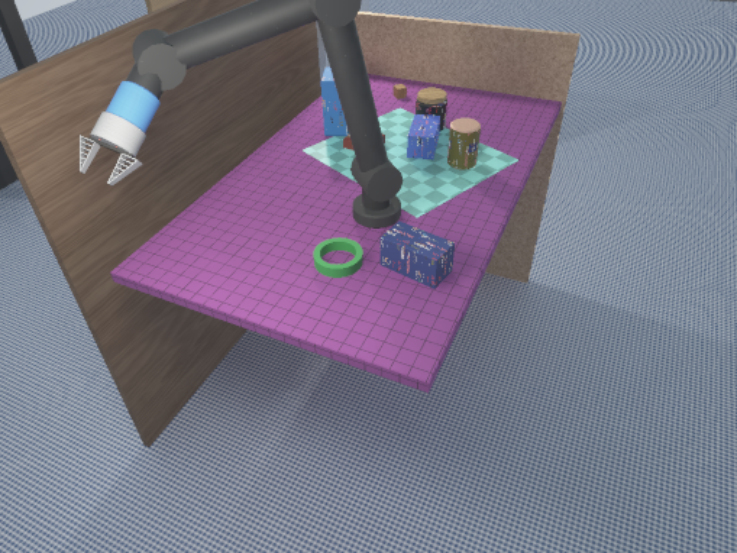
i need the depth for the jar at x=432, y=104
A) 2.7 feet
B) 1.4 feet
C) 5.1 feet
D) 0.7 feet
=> C) 5.1 feet
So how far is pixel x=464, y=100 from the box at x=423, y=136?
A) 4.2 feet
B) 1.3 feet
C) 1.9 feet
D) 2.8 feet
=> B) 1.3 feet
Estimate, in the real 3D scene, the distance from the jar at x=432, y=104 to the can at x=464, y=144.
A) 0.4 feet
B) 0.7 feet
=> B) 0.7 feet
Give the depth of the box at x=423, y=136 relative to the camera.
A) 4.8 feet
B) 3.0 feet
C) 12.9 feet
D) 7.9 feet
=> A) 4.8 feet
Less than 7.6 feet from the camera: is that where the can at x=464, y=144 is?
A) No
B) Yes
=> B) Yes
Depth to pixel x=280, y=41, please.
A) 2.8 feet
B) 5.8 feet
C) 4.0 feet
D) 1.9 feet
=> B) 5.8 feet
